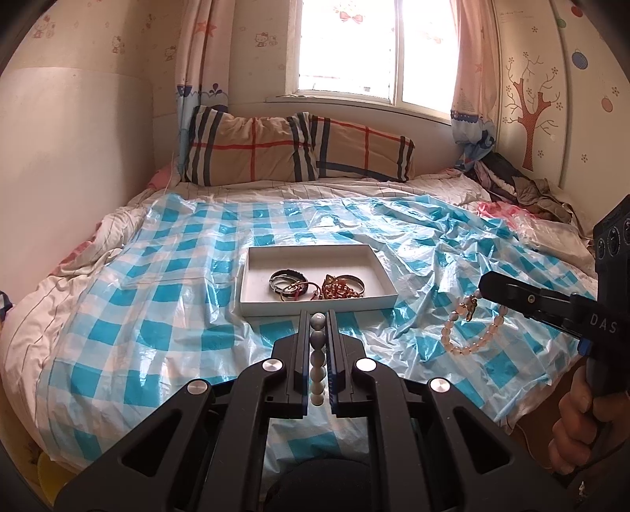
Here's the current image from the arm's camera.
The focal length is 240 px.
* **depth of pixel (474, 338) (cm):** 34.0
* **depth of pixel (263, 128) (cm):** 101.7
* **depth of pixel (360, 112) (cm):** 116.3
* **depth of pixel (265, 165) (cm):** 103.6
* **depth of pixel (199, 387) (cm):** 6.5
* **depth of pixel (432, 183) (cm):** 117.0
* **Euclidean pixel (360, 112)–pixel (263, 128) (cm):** 55.4
